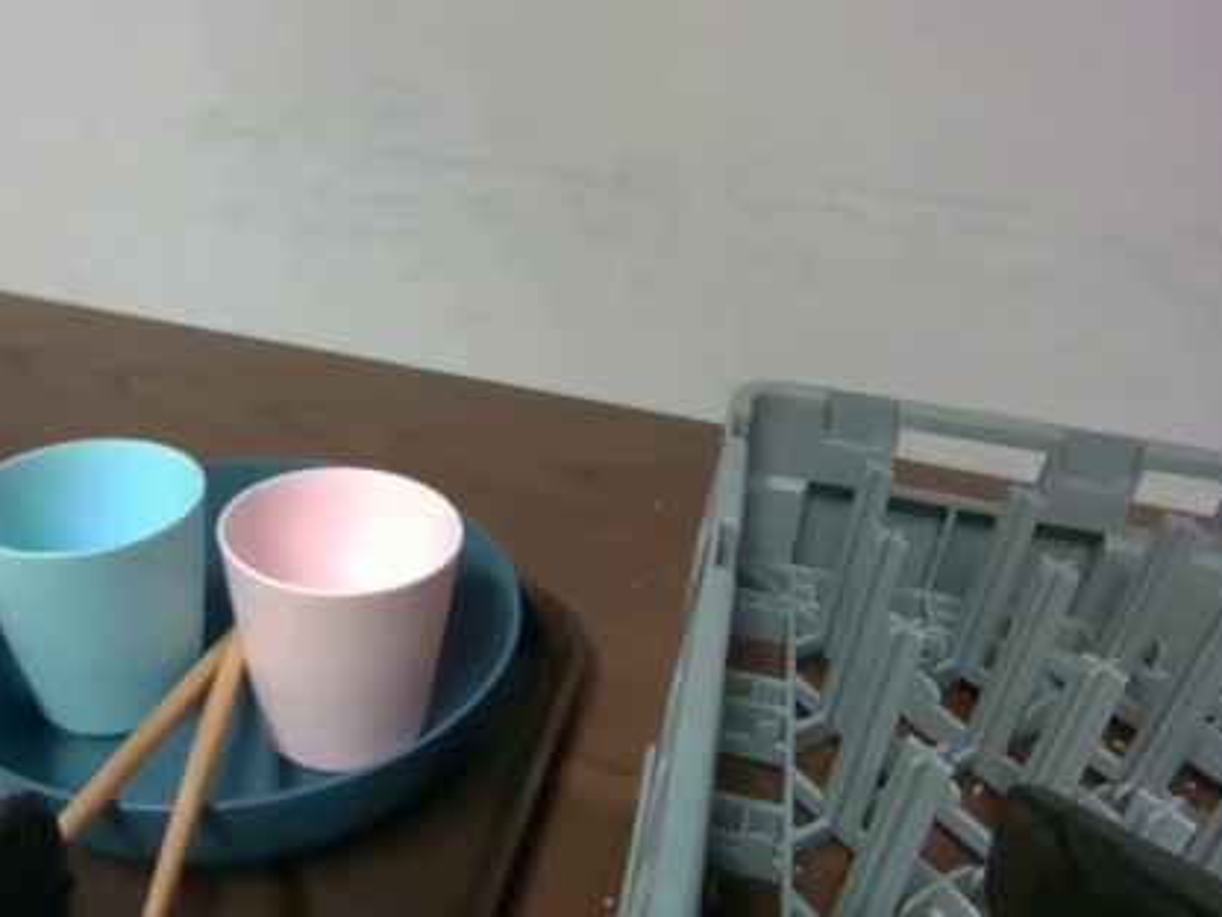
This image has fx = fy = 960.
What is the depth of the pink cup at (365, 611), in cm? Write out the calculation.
Real span: about 6.5 cm
Endpoints: (241, 638), (451, 594)
Apparent span = sqrt((451 - 241)^2 + (638 - 594)^2) = 215 px
Depth = focal length * real span / apparent span = 960 * 6.5 / 215 = 29.0 cm
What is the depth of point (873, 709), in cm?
29.0
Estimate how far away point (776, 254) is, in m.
0.545
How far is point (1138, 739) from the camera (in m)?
0.339
